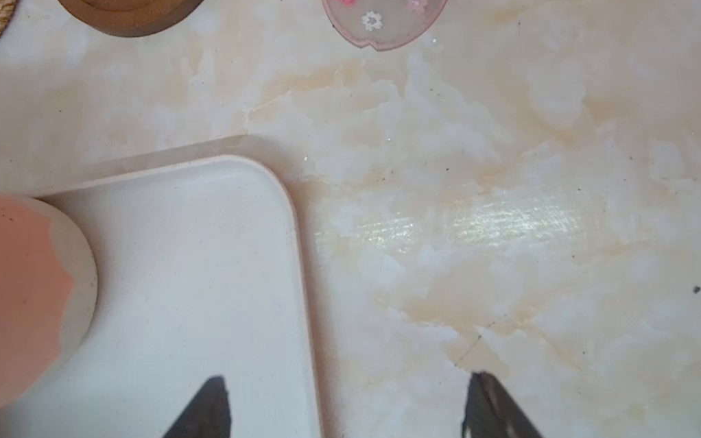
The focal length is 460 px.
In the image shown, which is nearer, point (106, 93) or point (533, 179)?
point (533, 179)

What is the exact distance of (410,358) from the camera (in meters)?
0.217

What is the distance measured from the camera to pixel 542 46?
0.207 metres

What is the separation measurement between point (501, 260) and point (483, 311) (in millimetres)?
22

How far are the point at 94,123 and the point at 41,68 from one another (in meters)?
0.048

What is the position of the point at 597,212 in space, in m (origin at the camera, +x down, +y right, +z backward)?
(-0.004, 0.107, -0.204)

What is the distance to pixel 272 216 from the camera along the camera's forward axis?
8.87 inches

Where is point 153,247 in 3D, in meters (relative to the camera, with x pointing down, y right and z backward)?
(0.011, -0.099, -0.235)

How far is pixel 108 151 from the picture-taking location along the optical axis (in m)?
0.243

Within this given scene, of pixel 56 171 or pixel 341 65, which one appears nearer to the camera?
pixel 341 65

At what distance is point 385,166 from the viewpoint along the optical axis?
21.9 centimetres

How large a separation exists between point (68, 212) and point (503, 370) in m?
0.226

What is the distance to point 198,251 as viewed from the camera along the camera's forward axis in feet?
0.759

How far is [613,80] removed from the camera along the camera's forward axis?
202 millimetres

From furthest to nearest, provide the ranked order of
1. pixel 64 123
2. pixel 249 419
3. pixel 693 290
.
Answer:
pixel 64 123, pixel 249 419, pixel 693 290

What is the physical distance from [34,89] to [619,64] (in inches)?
11.99

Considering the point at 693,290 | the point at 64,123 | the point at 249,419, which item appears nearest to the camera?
the point at 693,290

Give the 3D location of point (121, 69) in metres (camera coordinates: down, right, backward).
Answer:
(-0.078, -0.127, -0.243)

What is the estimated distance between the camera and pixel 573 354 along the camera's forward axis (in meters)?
0.207

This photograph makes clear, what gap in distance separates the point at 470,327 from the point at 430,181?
63 millimetres

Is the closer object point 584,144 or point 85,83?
point 584,144

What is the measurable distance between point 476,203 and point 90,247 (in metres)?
0.195

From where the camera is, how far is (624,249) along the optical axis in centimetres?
20.3
